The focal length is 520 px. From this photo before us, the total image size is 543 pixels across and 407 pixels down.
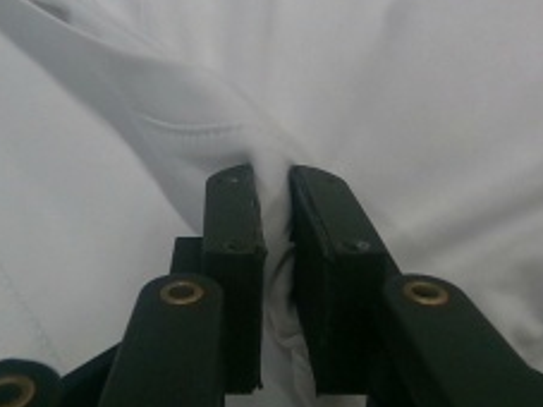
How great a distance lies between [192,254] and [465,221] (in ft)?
0.184

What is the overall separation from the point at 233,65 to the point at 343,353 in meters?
0.083

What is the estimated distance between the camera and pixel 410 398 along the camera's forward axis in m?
0.066

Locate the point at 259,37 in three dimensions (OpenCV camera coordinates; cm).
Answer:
(-0.3, -4.5, 14.0)

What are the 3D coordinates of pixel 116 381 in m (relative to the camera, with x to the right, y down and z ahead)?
(-0.016, 0.018, 0.053)

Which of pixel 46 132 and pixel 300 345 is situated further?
pixel 46 132

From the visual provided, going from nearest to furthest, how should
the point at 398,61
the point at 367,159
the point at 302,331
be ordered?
the point at 302,331 < the point at 367,159 < the point at 398,61

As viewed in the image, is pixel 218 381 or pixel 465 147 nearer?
pixel 218 381

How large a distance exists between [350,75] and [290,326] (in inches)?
2.66

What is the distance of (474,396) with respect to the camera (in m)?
0.054

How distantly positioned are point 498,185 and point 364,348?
0.175 feet

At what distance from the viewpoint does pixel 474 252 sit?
10.3 centimetres

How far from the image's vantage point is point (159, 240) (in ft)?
0.336

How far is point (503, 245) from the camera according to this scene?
10.4cm

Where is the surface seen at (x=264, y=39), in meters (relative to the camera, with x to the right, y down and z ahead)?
(-0.002, -0.045, 0.140)

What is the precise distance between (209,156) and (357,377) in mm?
53

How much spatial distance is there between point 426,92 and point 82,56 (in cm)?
8.6

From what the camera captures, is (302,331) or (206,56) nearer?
(302,331)

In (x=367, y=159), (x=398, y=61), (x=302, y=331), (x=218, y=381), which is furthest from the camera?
(x=398, y=61)

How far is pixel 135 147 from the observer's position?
0.387 ft

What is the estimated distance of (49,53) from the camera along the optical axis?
0.430ft

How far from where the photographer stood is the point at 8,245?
99 mm

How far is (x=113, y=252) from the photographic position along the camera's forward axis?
0.100m
